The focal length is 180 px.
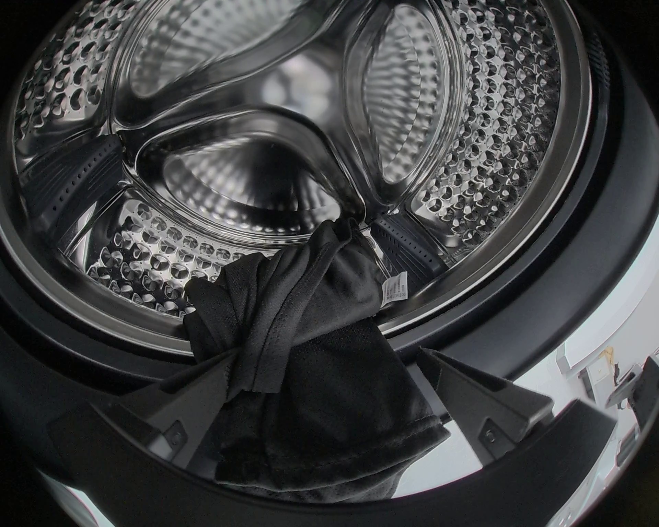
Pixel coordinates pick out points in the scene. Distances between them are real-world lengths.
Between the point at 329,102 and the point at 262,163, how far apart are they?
0.387ft

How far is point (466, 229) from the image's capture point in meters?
0.261

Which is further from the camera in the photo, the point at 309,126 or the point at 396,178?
the point at 396,178

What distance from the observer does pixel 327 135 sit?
0.652ft

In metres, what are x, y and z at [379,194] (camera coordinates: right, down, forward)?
(0.090, -0.122, 0.302)

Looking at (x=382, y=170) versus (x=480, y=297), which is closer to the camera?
(x=480, y=297)

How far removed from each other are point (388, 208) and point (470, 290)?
24.5 centimetres

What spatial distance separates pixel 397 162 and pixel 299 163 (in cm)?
17.1

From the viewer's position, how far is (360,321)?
11.6 centimetres

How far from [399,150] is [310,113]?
168mm

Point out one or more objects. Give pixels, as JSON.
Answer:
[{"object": "drum", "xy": [227, 184]}, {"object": "black garment", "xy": [322, 371]}]

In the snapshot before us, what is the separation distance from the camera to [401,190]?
311 mm

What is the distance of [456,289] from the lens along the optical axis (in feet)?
0.401

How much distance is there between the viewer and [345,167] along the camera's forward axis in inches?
9.62

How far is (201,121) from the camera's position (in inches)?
5.57

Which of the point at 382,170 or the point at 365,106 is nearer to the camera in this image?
the point at 365,106

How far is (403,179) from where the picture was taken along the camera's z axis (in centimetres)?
29.7

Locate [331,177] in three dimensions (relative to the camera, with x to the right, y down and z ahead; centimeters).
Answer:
(0.3, -12.9, 25.6)
